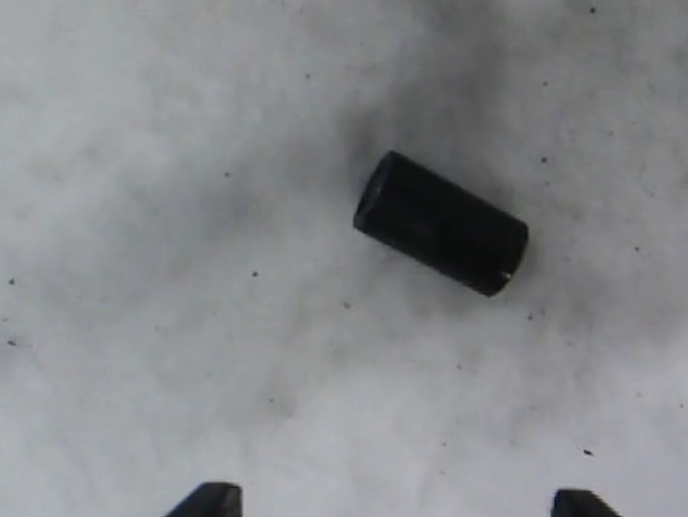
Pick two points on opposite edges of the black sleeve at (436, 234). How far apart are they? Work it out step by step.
True size ≈ 1.7 cm
Opposite edges: (421, 263), (462, 188)
Size in pixels = √((462 - 421)² + (263 - 188)²) = 85 px
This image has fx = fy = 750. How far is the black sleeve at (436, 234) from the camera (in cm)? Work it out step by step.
Distance = focal length × true size / size in pixels = 750 × 1.7 / 85 = 15.0 cm
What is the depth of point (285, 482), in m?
0.179
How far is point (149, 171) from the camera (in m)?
0.152
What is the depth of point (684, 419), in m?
0.186
